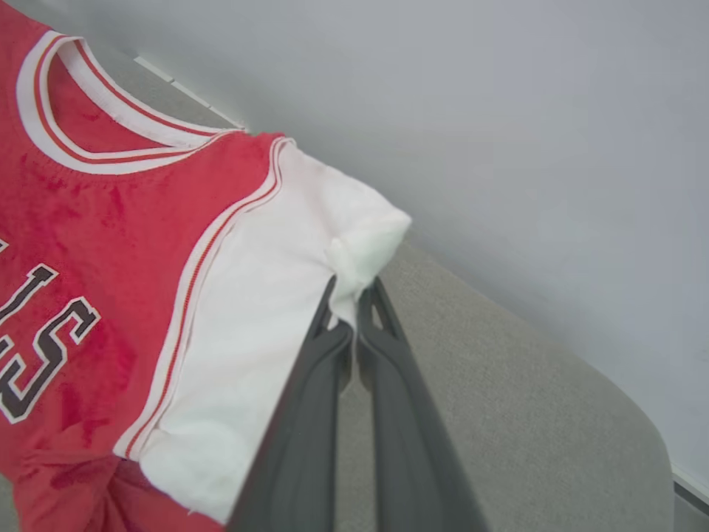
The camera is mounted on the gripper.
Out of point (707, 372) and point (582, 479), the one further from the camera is point (707, 372).
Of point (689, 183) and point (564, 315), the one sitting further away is point (564, 315).
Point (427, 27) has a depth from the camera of 13.2 in.
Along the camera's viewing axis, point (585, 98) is 12.3 in out.
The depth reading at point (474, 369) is 13.1 in.
